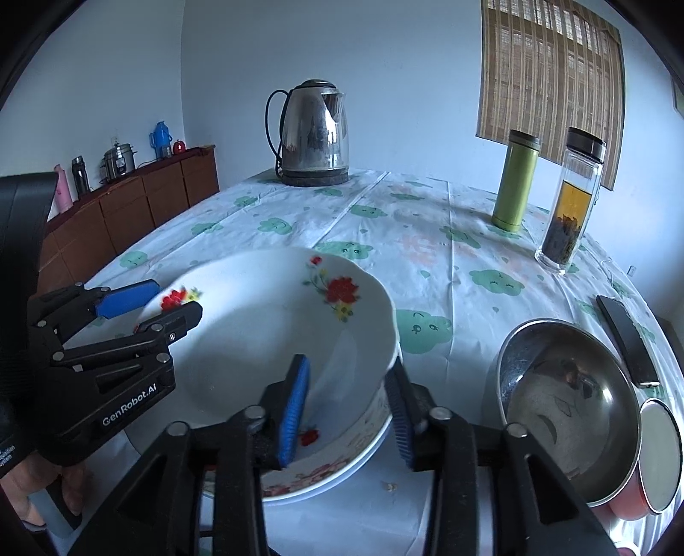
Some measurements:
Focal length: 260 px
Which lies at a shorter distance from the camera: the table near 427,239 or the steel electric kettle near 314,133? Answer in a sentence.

When the table near 427,239 and the steel electric kettle near 314,133 are compared by distance to the camera, the closer is the table.

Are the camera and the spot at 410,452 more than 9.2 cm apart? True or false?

False.

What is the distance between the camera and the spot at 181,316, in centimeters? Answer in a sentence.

The spot at 181,316 sits 14.0 cm from the camera.

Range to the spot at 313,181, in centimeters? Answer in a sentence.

From the viewpoint of this photo, the spot at 313,181 is 52.3 cm away.

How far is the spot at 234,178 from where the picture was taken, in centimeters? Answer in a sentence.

From the viewpoint of this photo, the spot at 234,178 is 205.9 cm away.

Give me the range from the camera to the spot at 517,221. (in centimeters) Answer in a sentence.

The photo places the spot at 517,221 at a depth of 39.2 cm.

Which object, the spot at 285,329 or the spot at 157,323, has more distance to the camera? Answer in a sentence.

When the spot at 285,329 and the spot at 157,323 are compared by camera distance, the farther is the spot at 285,329.

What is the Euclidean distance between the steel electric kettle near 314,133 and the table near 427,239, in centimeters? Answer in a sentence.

The straight-line distance between the steel electric kettle near 314,133 and the table near 427,239 is 35.0 cm.

